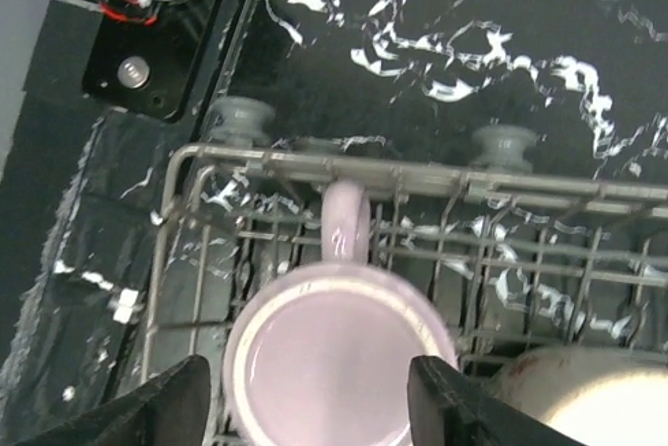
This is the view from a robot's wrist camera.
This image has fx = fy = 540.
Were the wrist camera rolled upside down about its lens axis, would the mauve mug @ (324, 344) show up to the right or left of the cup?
right

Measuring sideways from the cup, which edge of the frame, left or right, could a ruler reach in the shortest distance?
right

